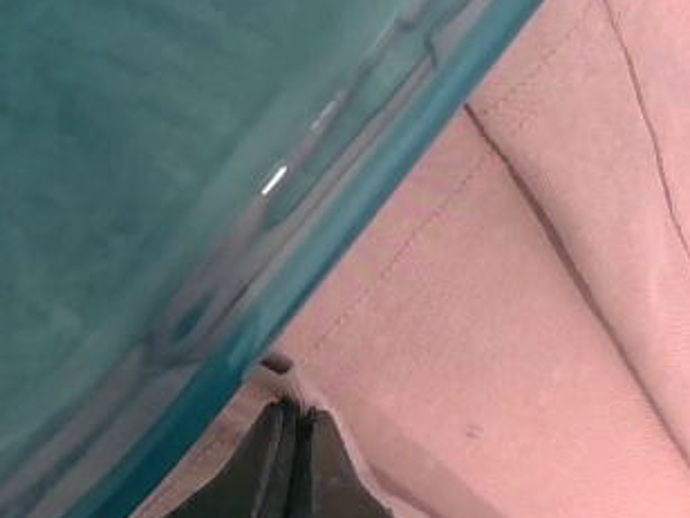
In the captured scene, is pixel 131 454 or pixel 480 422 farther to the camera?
pixel 480 422

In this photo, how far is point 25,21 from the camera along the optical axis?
134 millimetres

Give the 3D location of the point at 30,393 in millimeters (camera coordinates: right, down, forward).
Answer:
(-56, 24, 153)

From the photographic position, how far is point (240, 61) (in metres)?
0.15

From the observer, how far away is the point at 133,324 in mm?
158

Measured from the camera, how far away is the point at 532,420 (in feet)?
0.69

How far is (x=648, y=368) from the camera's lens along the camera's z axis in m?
0.22

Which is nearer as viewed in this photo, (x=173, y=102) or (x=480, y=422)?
(x=173, y=102)

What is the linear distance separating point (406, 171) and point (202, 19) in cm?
4.9

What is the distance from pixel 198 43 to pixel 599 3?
0.262ft

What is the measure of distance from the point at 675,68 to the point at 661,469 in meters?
0.11

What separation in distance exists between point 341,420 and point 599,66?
0.09 m

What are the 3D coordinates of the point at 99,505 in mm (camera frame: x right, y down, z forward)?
(-47, 47, 164)

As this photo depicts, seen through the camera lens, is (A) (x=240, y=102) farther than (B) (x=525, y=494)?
No

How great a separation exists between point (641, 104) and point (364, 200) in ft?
0.22

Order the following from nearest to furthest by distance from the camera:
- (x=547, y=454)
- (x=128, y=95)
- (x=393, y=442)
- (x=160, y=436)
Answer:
(x=128, y=95) < (x=160, y=436) < (x=393, y=442) < (x=547, y=454)

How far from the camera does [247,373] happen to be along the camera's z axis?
16.7 cm

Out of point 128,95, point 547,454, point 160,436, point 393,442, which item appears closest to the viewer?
point 128,95

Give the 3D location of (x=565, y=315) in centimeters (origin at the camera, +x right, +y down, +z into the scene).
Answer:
(5.1, 1.3, 20.4)

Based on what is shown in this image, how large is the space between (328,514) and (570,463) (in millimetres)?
144

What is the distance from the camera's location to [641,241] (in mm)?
202

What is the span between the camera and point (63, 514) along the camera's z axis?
162 millimetres

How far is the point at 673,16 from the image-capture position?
0.604 ft
